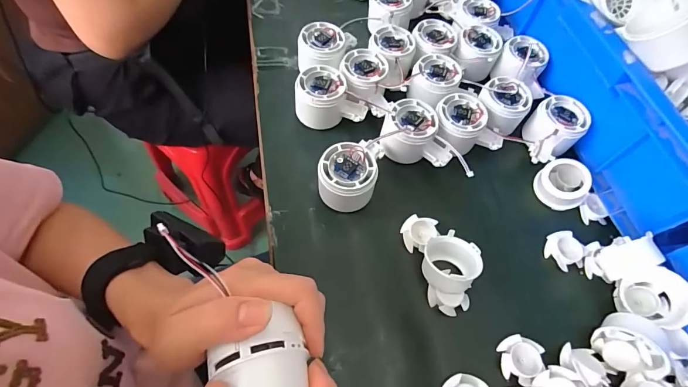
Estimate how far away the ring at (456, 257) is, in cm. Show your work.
Edges: (452, 229), (452, 293)
Physical size ≈ 6.2 cm
Size in pixels = 293 - 229 = 64 px
Focal length ≈ 370 px
Depth = focal length · physical size / size in pixels = 370 · 6.2 / 64 = 35.8 cm
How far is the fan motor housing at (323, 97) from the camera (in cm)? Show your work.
Edges: (320, 65), (320, 130)
Physical size ≈ 7.6 cm
Size in pixels = 130 - 65 = 65 px
Depth = focal length · physical size / size in pixels = 370 · 7.6 / 65 = 43.3 cm
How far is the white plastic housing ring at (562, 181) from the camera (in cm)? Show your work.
Edges: (532, 184), (592, 184)
Physical size ≈ 6.8 cm
Size in pixels = 592 - 532 = 60 px
Depth = focal length · physical size / size in pixels = 370 · 6.8 / 60 = 41.9 cm
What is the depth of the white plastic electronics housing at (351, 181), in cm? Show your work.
Edges: (347, 142), (347, 213)
Physical size ≈ 7.4 cm
Size in pixels = 213 - 142 = 71 px
Depth = focal length · physical size / size in pixels = 370 · 7.4 / 71 = 38.6 cm
